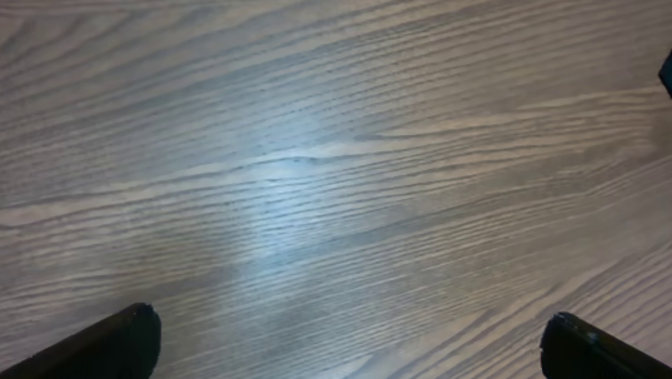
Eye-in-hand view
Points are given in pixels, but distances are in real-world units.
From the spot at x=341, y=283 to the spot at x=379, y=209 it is 64mm.
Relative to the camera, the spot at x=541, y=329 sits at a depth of 347mm.
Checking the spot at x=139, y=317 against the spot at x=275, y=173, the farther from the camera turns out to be the spot at x=275, y=173.
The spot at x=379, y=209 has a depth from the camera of 323mm.
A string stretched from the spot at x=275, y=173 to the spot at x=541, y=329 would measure 265mm.
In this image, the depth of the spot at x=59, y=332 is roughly 260mm.
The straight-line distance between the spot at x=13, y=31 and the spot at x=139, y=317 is 285mm.
